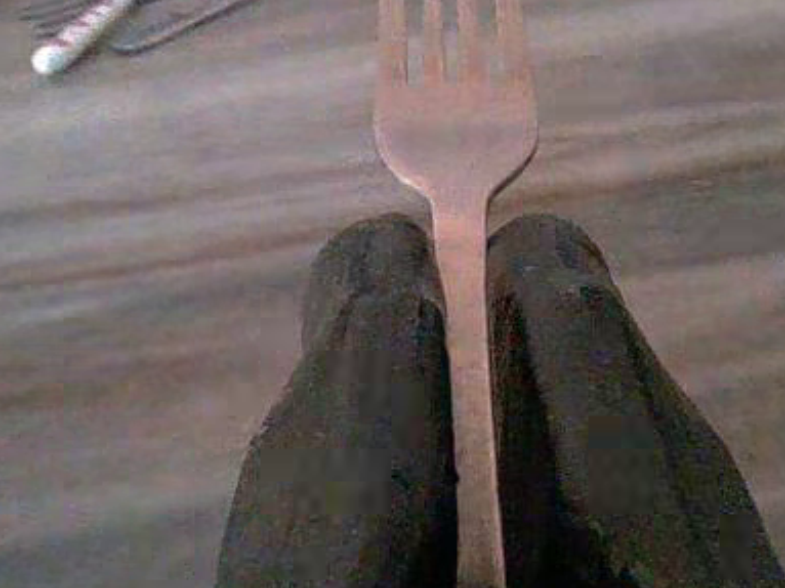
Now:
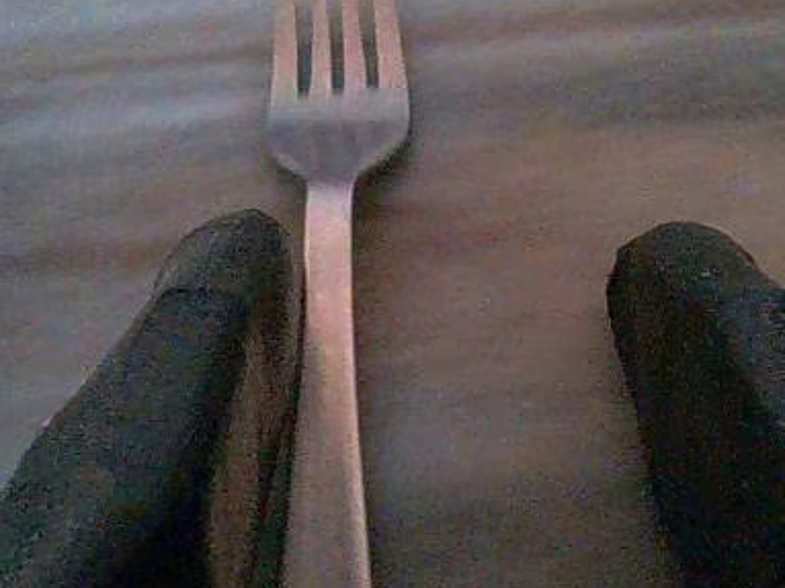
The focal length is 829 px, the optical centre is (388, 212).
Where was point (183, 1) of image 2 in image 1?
[72, 236]
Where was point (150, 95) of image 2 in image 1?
[45, 297]
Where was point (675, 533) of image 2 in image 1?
on the gripper
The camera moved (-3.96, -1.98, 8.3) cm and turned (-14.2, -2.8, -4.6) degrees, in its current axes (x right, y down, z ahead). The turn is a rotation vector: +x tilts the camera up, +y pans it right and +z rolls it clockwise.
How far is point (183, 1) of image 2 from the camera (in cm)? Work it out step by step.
Match in image 1: (72, 236)
Lens distortion: small
With the camera's turn undone = (72, 236) rotated by (14.2, 2.8, 4.6) degrees = (117, 5)
Parallax in x = 117 - 183 = -66 px
Pixels from centre = 117 - 388 = -271 px
Depth = (focal length * move right - pixels from centre * move ahead) / parallax = (829 * (-3.96) - (-271) * 8.3) / (-66) = (-3282.84 - (-2249.3)) / (-66) = -1033.54 / (-66) = 15.7 cm
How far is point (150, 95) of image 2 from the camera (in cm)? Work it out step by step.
Match in image 1: (45, 297)
Lens distortion: small
With the camera's turn undone = (45, 297) rotated by (14.2, 2.8, 4.6) degrees = (91, 65)
Parallax in x = 91 - 150 = -59 px
Pixels from centre = 91 - 388 = -297 px
Depth = (focal length * move right - pixels from centre * move ahead) / parallax = (829 * (-3.96) - (-297) * 8.3) / (-59) = (-3282.84 - (-2465.1)) / (-59) = -817.74 / (-59) = 13.9 cm
